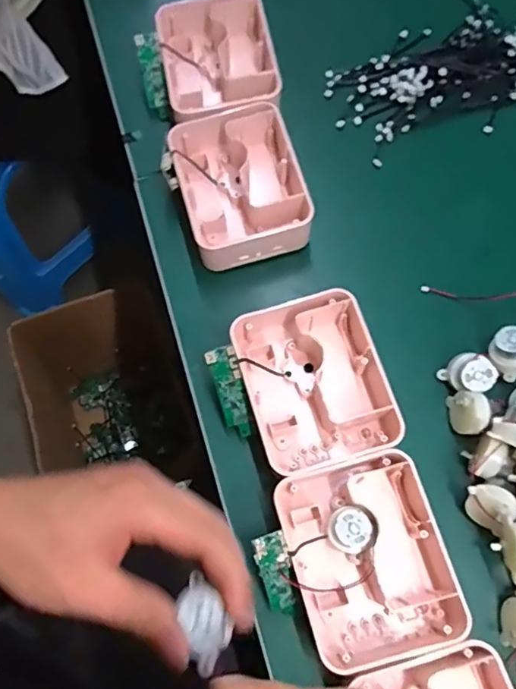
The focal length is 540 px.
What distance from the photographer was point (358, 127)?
1.717 ft

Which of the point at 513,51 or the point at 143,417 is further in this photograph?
the point at 143,417

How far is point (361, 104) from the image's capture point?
53.2cm

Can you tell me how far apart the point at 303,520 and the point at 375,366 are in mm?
126

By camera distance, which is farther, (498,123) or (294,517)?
(498,123)

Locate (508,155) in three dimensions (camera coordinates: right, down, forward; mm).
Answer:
(227, -170, 521)

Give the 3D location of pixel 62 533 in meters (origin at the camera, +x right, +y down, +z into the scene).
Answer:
(-0.092, 0.088, 0.240)

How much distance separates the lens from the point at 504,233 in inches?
19.94

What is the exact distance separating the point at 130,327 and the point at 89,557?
37.78 inches

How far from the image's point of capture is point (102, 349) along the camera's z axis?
106.8 cm

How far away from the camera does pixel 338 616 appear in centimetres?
36.8

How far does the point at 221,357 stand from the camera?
0.41 metres

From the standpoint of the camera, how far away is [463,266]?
19.57 inches

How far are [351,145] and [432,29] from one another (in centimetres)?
15.5

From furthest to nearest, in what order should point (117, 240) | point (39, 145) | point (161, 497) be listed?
1. point (117, 240)
2. point (39, 145)
3. point (161, 497)

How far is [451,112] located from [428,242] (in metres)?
0.13

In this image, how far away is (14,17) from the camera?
697 mm

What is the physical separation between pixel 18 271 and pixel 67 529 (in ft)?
3.33

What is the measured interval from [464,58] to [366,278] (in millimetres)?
234

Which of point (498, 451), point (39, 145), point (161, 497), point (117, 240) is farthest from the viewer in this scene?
point (117, 240)

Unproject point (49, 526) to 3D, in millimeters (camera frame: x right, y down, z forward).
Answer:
(-98, 85, 241)

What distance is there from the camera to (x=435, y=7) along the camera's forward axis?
0.57 metres

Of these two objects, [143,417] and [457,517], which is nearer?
[457,517]
